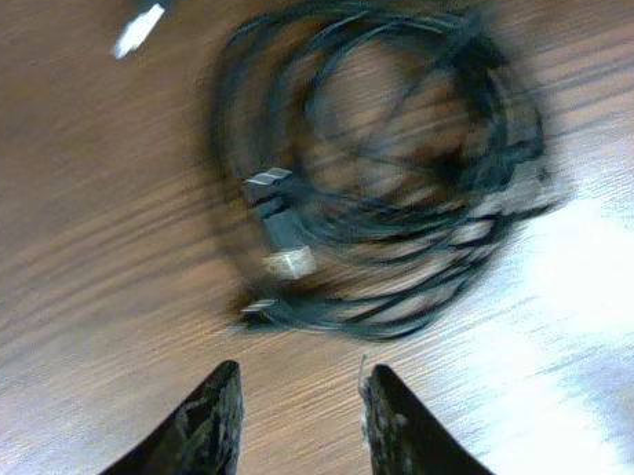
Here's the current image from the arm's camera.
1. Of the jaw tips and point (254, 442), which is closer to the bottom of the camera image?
Point (254, 442)
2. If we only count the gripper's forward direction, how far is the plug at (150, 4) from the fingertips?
Approx. 4.0 in
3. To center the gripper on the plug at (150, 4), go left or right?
Left
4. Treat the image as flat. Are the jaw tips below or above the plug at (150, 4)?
Below
